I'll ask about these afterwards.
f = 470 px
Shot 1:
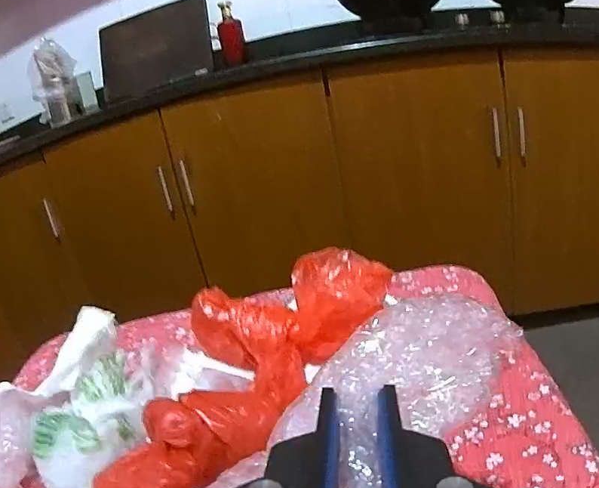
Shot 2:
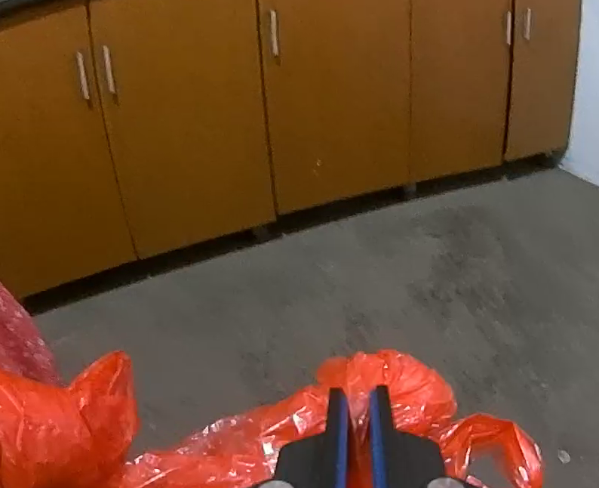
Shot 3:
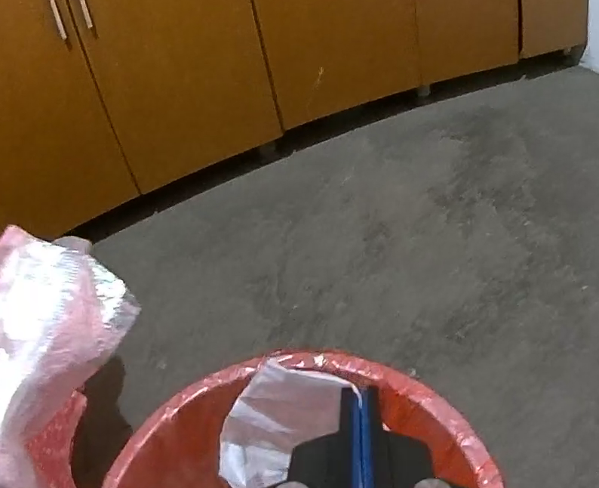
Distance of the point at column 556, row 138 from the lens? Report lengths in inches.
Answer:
40.3
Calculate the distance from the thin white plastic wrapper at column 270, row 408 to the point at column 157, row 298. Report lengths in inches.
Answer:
31.8
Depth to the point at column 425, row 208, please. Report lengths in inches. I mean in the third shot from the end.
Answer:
40.5
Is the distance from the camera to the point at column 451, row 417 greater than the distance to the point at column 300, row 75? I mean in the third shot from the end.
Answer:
No.
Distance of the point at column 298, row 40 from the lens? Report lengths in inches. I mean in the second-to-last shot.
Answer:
41.4
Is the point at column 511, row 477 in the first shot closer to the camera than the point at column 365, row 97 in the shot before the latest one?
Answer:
Yes.
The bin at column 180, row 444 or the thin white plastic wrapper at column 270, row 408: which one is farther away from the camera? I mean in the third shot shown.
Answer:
bin
